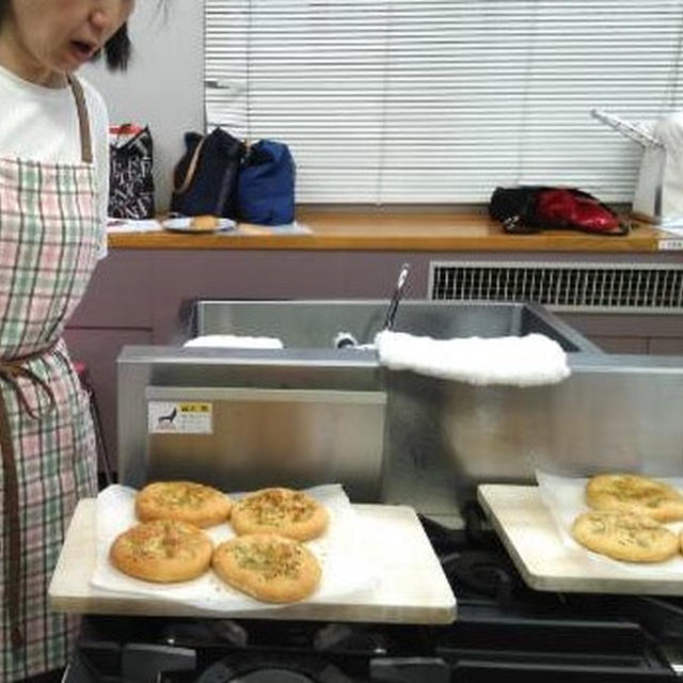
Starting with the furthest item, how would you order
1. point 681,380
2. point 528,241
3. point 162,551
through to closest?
point 528,241, point 681,380, point 162,551

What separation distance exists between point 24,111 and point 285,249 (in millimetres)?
1272

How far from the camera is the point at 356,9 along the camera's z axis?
2604 mm

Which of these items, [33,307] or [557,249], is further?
[557,249]

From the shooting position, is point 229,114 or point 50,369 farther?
point 229,114

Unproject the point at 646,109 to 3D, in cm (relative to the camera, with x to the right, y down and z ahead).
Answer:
(108, -82, 272)

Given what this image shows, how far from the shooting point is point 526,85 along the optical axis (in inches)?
106

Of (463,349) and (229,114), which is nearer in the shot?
(463,349)

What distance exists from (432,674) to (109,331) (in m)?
1.87

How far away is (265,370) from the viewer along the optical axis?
1.01m

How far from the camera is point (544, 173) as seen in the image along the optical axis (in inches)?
109

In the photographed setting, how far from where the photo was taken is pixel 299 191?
280cm

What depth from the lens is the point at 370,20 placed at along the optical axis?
8.58ft

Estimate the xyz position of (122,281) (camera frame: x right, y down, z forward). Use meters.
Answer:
(-0.66, -0.18, 2.34)

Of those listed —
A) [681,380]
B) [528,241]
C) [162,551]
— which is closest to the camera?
[162,551]

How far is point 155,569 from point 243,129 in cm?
219

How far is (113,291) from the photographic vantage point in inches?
92.4

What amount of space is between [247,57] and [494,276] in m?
1.14

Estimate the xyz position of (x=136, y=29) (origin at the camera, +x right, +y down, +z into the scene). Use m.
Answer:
(-0.70, -1.06, 2.61)

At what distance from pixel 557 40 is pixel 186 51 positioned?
50.2 inches

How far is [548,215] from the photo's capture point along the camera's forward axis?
8.13 feet

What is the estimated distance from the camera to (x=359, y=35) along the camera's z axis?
263 cm

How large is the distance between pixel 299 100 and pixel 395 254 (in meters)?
0.75
